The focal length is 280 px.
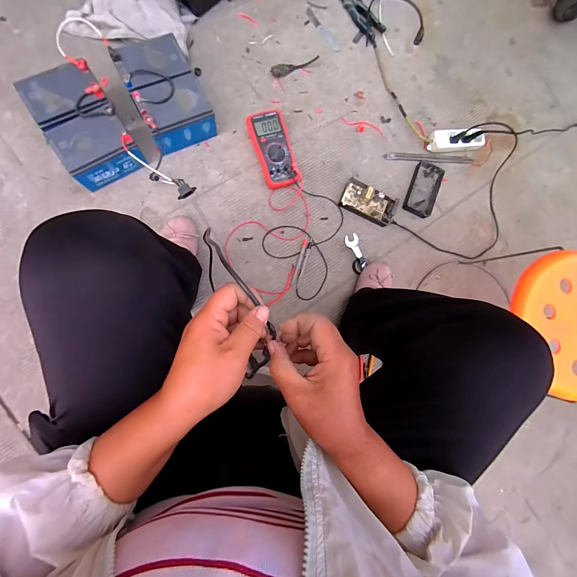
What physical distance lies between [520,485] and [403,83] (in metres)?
1.211

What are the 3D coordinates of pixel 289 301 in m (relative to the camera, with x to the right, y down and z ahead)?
(0.002, 0.033, 0.721)

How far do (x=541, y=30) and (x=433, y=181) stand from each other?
2.274 feet

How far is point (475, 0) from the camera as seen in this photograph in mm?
911

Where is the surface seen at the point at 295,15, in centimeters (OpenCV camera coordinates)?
(1.9, -77.3, 78.5)

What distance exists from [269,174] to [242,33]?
1.366ft

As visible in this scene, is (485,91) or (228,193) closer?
(228,193)

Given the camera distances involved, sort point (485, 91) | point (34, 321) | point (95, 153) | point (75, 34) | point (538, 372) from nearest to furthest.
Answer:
point (34, 321)
point (538, 372)
point (95, 153)
point (75, 34)
point (485, 91)

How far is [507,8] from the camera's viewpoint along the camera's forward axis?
91.7 centimetres

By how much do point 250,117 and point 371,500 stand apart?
2.545 feet

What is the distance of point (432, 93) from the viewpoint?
836 mm

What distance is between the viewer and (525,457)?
80.9cm

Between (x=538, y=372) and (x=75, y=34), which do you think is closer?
(x=538, y=372)

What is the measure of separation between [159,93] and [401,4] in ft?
2.604

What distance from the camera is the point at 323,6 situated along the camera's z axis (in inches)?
31.56

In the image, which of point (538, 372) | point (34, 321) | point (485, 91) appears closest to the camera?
point (34, 321)

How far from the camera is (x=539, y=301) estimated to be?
0.512m

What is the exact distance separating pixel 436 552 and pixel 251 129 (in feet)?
2.646

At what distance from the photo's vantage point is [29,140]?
652 mm

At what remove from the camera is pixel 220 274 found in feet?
2.265

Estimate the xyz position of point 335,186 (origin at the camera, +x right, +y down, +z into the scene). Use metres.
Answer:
(0.130, -0.284, 0.769)

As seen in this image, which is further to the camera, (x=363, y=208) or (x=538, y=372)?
(x=363, y=208)

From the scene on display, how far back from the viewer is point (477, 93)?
86.3 centimetres
